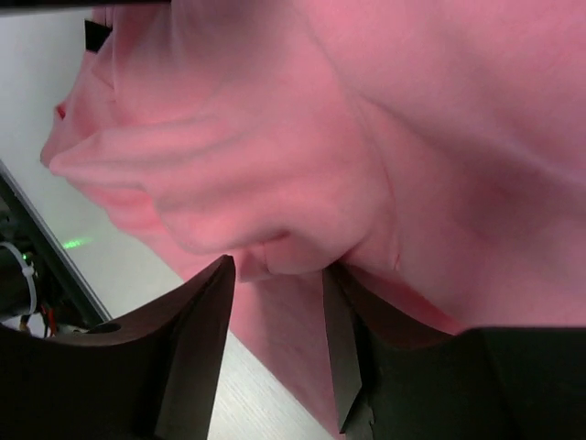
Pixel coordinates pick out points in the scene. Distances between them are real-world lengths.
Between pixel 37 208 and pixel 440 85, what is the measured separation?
326 mm

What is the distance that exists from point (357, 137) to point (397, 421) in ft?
0.289

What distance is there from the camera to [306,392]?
0.561ft

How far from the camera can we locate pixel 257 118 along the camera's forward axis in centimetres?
13.8

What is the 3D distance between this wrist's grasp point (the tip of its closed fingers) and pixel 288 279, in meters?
0.013

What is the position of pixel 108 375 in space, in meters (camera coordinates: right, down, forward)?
(-0.026, 0.021, 0.051)

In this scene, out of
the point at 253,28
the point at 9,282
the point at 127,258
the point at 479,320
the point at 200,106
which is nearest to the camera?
the point at 479,320

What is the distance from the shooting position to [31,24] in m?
0.242

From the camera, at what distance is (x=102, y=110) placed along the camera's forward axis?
0.636ft

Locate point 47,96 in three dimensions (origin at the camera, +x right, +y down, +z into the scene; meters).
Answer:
(-0.175, -0.091, 0.252)

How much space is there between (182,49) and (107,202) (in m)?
0.093

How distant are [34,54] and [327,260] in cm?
26.2

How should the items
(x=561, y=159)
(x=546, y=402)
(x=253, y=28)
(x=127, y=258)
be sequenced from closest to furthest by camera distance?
1. (x=546, y=402)
2. (x=561, y=159)
3. (x=253, y=28)
4. (x=127, y=258)

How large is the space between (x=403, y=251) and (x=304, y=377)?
3.36 inches

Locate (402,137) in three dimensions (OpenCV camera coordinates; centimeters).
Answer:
(3.4, -2.8, 11.3)

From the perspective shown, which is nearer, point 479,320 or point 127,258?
point 479,320

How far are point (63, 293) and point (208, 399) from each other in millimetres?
244

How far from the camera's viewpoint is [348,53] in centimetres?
11.4

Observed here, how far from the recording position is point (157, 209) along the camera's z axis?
164 mm

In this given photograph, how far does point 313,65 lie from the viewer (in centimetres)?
12.4

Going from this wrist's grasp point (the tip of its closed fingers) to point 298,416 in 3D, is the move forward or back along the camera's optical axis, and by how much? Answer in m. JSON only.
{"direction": "forward", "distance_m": 0.032}

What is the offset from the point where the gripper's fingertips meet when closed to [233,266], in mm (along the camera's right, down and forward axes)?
(-19, 1, 5)

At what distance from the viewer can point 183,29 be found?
0.157 meters

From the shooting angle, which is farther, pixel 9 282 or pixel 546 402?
pixel 9 282

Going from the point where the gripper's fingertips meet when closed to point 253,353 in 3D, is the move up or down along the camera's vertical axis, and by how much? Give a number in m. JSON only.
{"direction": "down", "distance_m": 0.049}

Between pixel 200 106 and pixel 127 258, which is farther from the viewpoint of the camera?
pixel 127 258

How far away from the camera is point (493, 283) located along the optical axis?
0.111 metres
